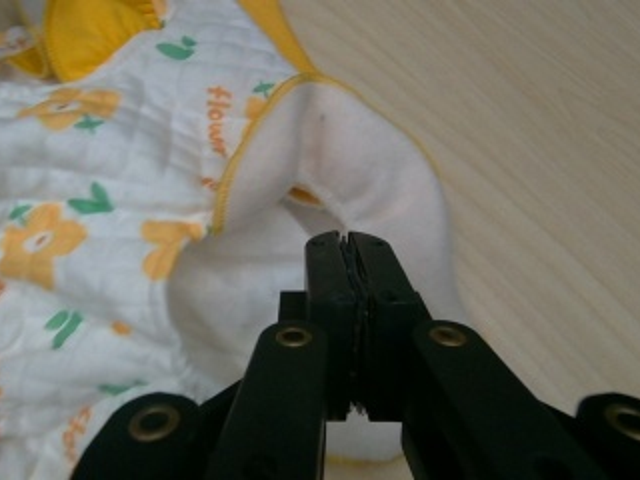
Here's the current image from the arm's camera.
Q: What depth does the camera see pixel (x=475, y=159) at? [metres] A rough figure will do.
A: 0.19m
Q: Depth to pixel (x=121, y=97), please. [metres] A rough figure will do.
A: 0.14m
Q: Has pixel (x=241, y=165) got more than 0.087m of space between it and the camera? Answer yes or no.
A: yes
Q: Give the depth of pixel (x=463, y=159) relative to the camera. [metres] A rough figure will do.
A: 0.19m
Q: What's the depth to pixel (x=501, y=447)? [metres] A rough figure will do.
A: 0.05m
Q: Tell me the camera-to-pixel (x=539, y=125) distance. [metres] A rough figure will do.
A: 0.20m
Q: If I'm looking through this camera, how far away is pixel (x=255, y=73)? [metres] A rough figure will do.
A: 0.16m
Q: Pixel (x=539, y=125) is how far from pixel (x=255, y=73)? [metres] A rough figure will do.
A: 0.13m
